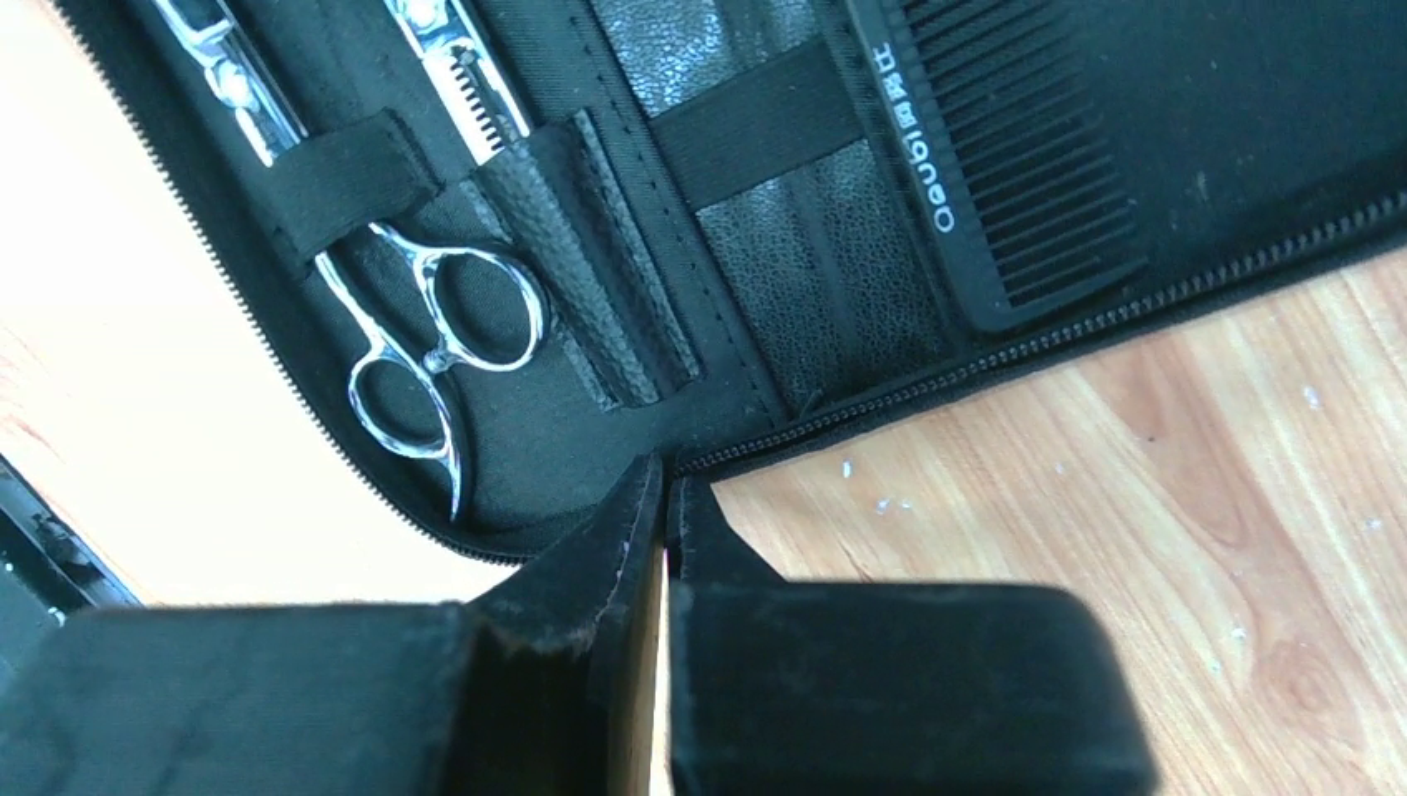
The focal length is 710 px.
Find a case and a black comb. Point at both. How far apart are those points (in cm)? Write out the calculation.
Case: pixel (847, 206), depth ≈ 12.4 cm
Black comb: pixel (999, 141), depth ≈ 11.3 cm
Gap across the image ≈ 2.4 cm
Depth gap = 12.4 − 11.3 = 1.1 cm
Distance = √(gap across the image² + depth gap²) = √(2.4² + 1.1²) = 2.6 cm
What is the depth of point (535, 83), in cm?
12.9
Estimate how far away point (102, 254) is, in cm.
17.2
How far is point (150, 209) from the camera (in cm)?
16.5
